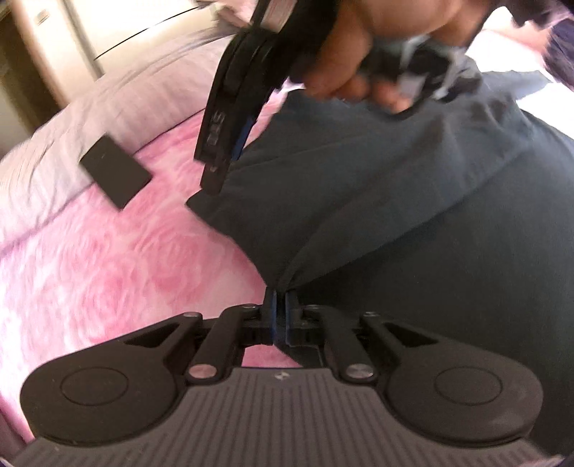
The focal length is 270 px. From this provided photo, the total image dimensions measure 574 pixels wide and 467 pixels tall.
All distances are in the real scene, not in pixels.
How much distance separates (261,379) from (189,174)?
315 millimetres

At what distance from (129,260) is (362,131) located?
12.09 inches

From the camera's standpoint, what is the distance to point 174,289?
249 mm

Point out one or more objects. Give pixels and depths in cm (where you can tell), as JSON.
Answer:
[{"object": "grey pillow", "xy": [118, 104], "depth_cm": 37.3}, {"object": "pink rose-patterned bed", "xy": [108, 269], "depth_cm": 27.7}, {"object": "dark garment", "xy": [413, 216]}]

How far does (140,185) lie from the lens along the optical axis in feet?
1.075

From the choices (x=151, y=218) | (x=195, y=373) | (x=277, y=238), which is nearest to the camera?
(x=195, y=373)

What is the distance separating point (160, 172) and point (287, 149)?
0.194 metres

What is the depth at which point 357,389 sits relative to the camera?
5.6cm

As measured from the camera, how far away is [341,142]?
259mm

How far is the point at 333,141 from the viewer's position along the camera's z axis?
26.3cm

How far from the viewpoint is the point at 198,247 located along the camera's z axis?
0.271 metres

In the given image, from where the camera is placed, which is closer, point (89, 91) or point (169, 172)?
point (169, 172)

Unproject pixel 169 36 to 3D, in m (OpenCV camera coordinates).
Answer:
(-0.840, -1.478, 1.395)

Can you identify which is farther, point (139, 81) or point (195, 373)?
point (139, 81)

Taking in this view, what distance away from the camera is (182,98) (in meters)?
0.406

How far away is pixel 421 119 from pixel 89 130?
532mm

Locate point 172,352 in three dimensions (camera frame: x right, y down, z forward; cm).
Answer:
(-3.4, 3.3, 7.1)

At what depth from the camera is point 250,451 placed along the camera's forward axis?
39 mm
